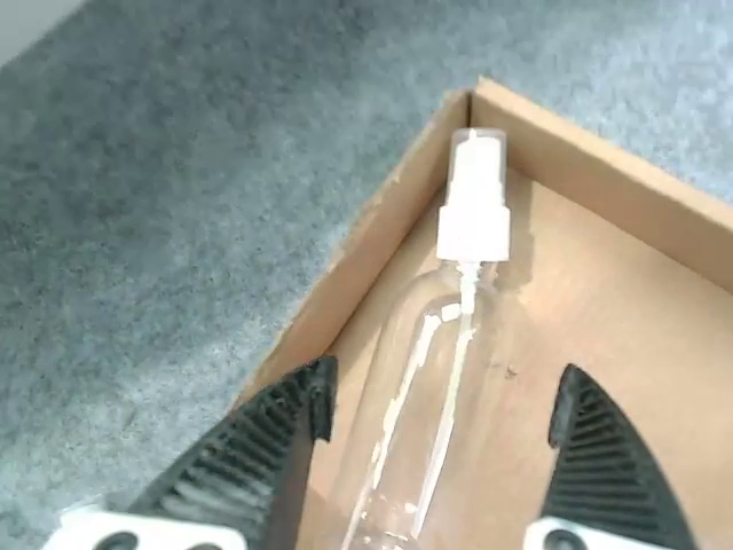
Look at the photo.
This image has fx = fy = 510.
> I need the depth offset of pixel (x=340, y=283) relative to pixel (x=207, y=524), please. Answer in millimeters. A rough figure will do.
88 mm
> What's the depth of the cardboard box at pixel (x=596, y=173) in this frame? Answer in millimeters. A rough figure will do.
152 mm
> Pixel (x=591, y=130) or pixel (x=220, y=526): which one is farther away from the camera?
Pixel (x=591, y=130)
